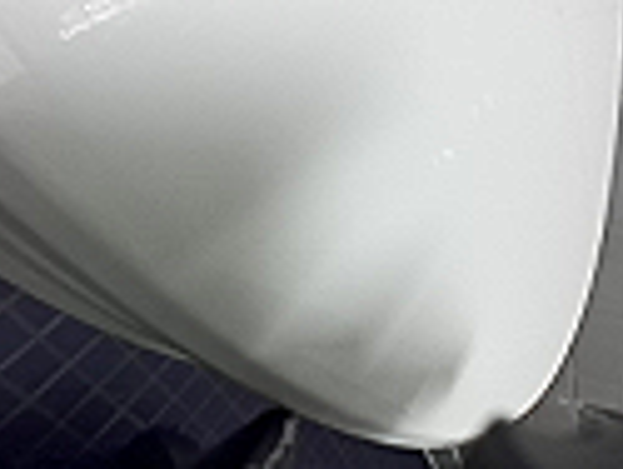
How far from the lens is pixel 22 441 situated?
543mm

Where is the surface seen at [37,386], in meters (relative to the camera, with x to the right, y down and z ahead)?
(-0.323, 0.180, 0.549)

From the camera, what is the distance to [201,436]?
2.390 ft

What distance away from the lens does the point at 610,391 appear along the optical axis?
0.662 m

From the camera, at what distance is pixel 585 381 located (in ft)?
2.251

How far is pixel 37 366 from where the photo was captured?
547 mm

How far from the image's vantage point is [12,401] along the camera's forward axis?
20.92 inches

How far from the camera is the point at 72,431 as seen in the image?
1.910 feet

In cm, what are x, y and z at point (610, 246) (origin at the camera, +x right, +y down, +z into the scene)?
(35.4, 1.4, 50.0)

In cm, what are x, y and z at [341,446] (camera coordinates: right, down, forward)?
(7.1, 49.9, 103.4)

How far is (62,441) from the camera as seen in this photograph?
57.4 cm

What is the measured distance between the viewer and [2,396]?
52.4cm
